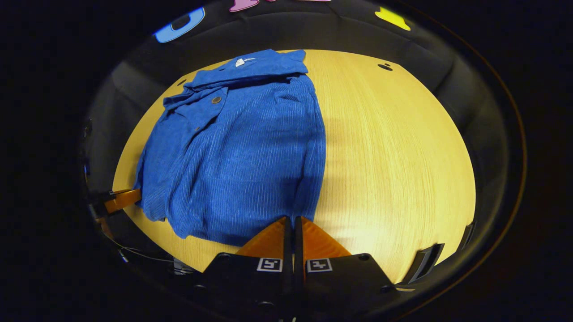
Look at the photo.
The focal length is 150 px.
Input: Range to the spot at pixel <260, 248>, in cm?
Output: about 8.6 cm
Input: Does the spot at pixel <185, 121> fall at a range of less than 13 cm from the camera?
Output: nope
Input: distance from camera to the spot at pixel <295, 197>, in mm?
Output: about 152 mm
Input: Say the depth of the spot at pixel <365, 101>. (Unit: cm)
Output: about 21.7 cm
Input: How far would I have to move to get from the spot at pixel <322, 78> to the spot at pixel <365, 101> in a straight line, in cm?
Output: about 12.1 cm
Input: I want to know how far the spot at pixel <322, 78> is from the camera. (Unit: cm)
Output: about 26.4 cm
